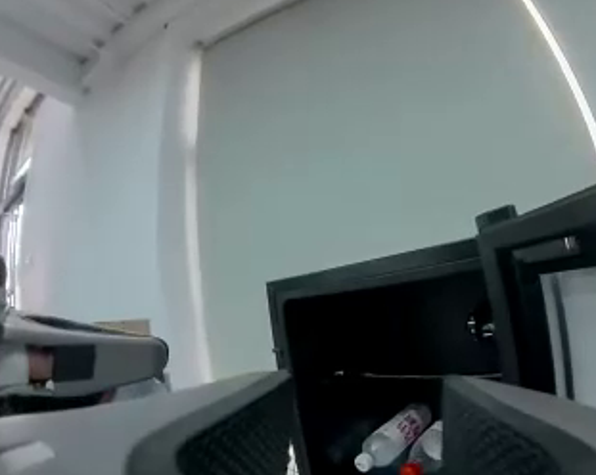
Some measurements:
Check whether the distance from the camera to the spot at pixel (591, 77) exceeds 10 in. Yes or no?
Yes.
Is it more than 30 in from the camera to the fridge at (332, 332)? Yes or no?
No.
How far off is the spot at pixel (253, 33) from whoever took this picture (inches)? Just the number.
62.2
Let me check the distance from the spot at pixel (298, 39) to the fridge at (332, 332). I need it in inches. Just the number.
60.7
